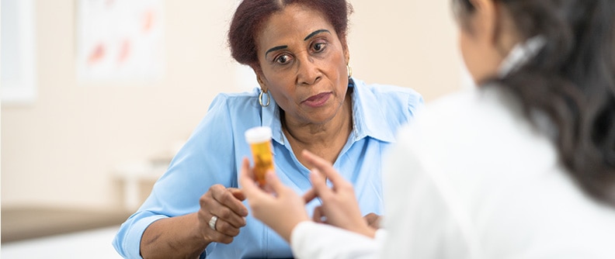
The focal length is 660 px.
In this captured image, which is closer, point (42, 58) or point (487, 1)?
point (487, 1)

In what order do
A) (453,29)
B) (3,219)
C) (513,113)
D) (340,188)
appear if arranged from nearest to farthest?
(513,113), (340,188), (3,219), (453,29)

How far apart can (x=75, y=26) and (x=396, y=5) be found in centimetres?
234

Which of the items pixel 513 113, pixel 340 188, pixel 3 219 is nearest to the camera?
pixel 513 113

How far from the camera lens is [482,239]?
30.4 inches

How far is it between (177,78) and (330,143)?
8.41 ft

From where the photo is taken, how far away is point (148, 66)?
13.3 feet

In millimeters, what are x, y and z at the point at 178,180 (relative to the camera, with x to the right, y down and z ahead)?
(-333, 131, 1699)

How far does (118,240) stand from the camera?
1.72 metres

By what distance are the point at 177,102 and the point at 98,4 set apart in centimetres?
77

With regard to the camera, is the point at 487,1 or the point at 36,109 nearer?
the point at 487,1

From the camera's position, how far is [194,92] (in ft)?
14.0

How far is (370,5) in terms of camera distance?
4.97m

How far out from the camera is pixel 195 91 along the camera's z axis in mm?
4258

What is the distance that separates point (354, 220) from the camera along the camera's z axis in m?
1.07

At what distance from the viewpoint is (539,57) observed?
805 mm

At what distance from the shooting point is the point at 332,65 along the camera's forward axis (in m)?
1.67

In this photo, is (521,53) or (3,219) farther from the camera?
(3,219)

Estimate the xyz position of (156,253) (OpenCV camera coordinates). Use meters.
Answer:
(-0.37, 0.30, 1.60)

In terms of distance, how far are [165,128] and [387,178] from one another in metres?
3.48

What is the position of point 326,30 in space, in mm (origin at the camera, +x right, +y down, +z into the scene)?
(49, -252, 1685)

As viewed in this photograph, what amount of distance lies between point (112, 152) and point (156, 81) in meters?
0.51

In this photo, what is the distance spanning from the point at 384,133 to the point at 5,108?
102 inches
